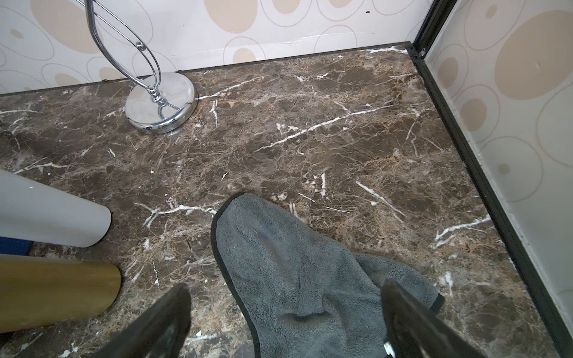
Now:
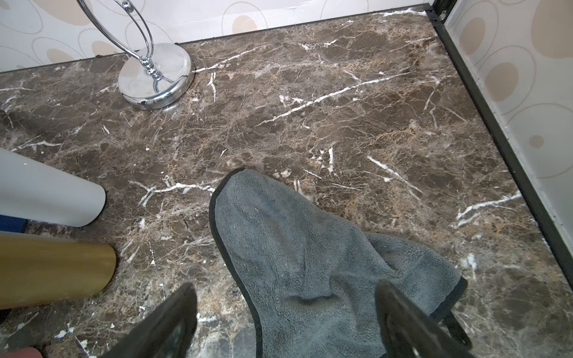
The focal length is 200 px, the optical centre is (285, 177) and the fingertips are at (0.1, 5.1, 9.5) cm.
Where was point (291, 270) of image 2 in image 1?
[287, 289]
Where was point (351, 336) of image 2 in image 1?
[341, 351]
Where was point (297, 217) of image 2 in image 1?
[293, 239]
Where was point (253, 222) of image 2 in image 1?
[252, 244]
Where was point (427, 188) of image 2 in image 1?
[409, 211]
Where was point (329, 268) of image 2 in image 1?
[321, 287]
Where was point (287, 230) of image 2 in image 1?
[283, 251]
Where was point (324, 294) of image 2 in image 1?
[317, 311]
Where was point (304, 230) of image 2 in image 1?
[299, 251]
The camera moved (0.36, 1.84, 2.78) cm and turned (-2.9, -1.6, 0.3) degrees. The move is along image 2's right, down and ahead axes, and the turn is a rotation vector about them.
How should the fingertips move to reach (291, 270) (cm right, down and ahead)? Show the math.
In image 1: (287, 289)
Lens distortion: small
Corrected for the turn = (287, 289) rotated by (2.9, 1.6, -0.3) degrees = (293, 276)
Disparity in y = 276 - 270 = 6 px, too small to triangulate
Depth by eye: about 23.2 cm
Right of the camera: about 0.7 cm
Down from the camera: about 10.0 cm
From the fingertips = (right, down, depth) - fingertips = (0.7, 10.0, 23.2) - (0.1, 5.1, 9.5) = (0.6, 4.9, 13.7) cm
Between the fingers? no
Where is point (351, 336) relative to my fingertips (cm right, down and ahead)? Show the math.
In image 1: (341, 351)
Lens distortion: small
Corrected for the turn = (341, 351) rotated by (2.9, 1.6, -0.3) degrees = (345, 335)
Disparity in x = 345 - 351 = -6 px, too small to triangulate
Depth by eye: about 21.1 cm
Right of the camera: about 7.0 cm
Down from the camera: about 15.7 cm
From the fingertips = (right, down, depth) - fingertips = (7.0, 15.7, 21.1) - (0.1, 5.1, 9.5) = (6.9, 10.6, 11.6) cm
Between the fingers? no
